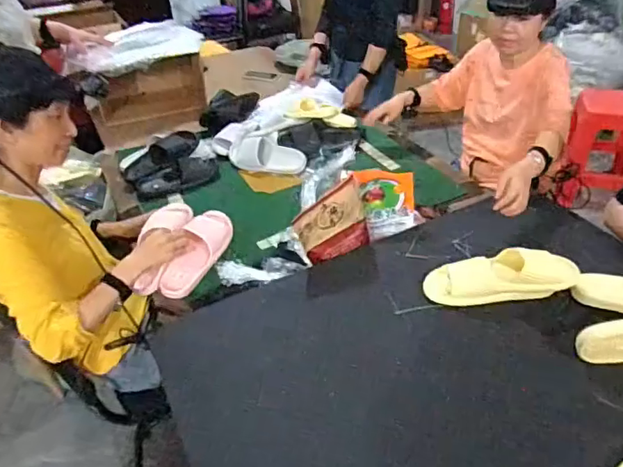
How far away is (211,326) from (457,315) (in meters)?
0.532

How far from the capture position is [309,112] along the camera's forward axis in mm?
1865

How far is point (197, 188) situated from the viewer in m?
1.655

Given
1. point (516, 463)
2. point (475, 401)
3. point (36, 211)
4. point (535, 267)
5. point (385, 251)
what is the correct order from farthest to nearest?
1. point (385, 251)
2. point (36, 211)
3. point (535, 267)
4. point (475, 401)
5. point (516, 463)

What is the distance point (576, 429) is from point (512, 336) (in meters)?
0.198

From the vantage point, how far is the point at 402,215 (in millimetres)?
1260

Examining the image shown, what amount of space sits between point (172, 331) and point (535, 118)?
44.64 inches

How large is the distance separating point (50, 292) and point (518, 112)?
4.369ft

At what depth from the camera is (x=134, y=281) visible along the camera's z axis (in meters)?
1.123

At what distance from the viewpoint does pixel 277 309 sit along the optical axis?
1.140 meters

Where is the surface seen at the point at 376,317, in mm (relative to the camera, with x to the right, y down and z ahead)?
(129, 164, 1037)

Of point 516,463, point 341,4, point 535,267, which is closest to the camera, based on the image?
point 516,463

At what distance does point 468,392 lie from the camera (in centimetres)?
85.2

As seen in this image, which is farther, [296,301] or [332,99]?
[332,99]

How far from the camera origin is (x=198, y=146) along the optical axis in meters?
1.736

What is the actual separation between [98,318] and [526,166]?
3.231 ft

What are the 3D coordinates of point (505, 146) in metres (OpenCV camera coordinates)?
(0.601, -0.270, 1.596)

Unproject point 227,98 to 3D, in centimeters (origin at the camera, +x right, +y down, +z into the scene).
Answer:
(-29.8, -48.0, 187.1)

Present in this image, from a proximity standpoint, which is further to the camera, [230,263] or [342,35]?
[342,35]

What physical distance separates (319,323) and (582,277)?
52.3 cm

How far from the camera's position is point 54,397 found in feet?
5.757

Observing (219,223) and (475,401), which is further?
(219,223)

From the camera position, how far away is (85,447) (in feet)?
5.548
